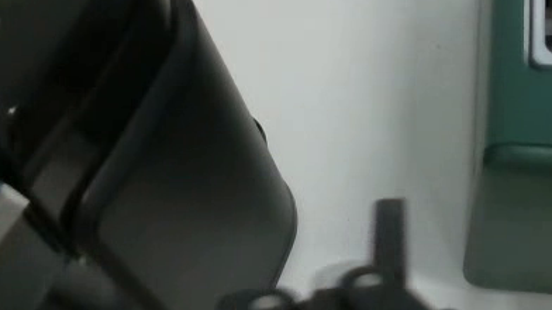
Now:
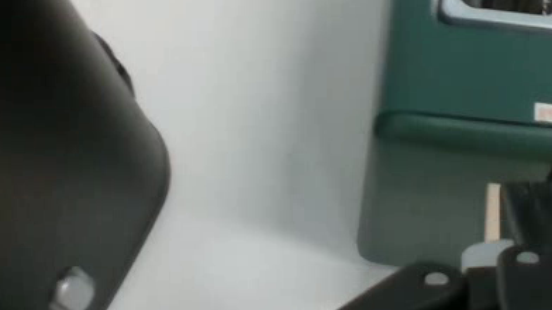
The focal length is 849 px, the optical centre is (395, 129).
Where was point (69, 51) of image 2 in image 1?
[230, 113]
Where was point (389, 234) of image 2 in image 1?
[493, 257]
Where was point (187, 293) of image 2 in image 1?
out of view
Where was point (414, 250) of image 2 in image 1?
[515, 272]
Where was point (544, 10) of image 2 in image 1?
out of view
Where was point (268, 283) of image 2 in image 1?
hidden
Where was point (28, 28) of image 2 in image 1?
[206, 95]
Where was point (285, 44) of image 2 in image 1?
[385, 101]
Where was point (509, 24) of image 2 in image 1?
out of view
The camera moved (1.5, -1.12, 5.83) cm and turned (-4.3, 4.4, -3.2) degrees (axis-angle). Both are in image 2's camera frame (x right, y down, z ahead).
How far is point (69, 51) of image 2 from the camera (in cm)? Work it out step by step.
Same point in image 1: (230, 113)
Lens distortion: small
With the camera's turn undone = (230, 113) rotated by (4.3, -4.4, 3.2) degrees = (163, 37)
Disparity in x = 163 − 69 = 94 px
Pixels from centre = 163 − 395 = -232 px
Depth = (focal length × move right − pixels from centre × move ahead) / disparity = (849 × 1.5 − (-232) × 5.83) / 94 = (1273.5 − (-1352.56)) / 94 = 2626.06 / 94 = 27.9 cm
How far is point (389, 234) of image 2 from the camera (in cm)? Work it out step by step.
Same point in image 1: (493, 257)
Lens distortion: small
With the camera's turn undone = (493, 257) rotated by (4.3, -4.4, 3.2) degrees = (421, 195)
Disparity in y = 195 − 234 = -39 px
Pixels from centre = 195 − 129 = 66 px
Depth = (focal length × move down − pixels from centre × move ahead) / disparity = (849 × (-1.12) − 66 × 5.83) / (-39) = (-950.88 − 384.78) / (-39) = -1335.66 / (-39) = 34.2 cm
